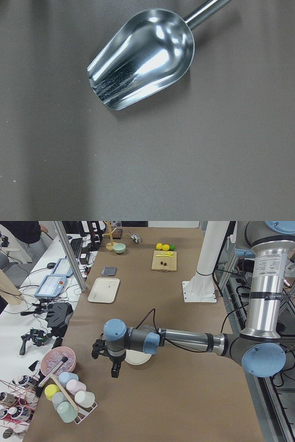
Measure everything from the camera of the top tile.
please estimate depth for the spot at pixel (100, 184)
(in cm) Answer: about 36.7 centimeters
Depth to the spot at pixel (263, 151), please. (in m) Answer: about 0.377 meters
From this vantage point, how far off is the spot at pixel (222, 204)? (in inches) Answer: about 14.7 inches
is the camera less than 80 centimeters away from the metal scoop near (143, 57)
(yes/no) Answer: yes
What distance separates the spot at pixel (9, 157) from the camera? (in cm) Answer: about 36.1 centimeters
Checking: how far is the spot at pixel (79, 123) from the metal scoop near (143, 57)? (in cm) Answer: about 12.7 centimeters
